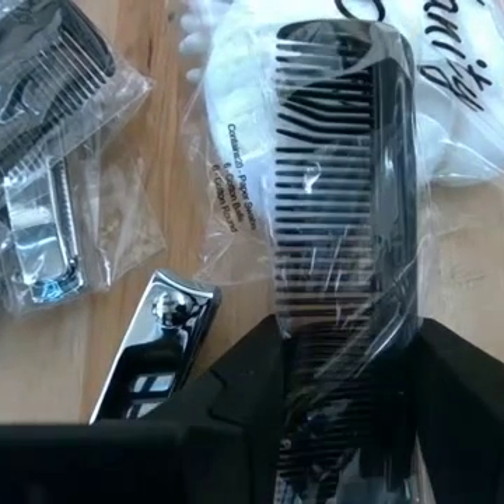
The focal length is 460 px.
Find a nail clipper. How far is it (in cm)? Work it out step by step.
Pixel: (151, 352)
Endpoints: (123, 341), (189, 371)
Apparent size = sqrt((189 - 123)^2 + (371 - 341)^2) = 72 px
Real size ≈ 1.5 cm
Distance = focal length * real size / apparent size = 460 * 1.5 / 72 = 9.6 cm
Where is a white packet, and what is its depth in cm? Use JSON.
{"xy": [471, 98], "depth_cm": 10.1}
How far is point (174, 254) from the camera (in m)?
0.111
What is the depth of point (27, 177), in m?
0.098
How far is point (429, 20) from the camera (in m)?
0.099
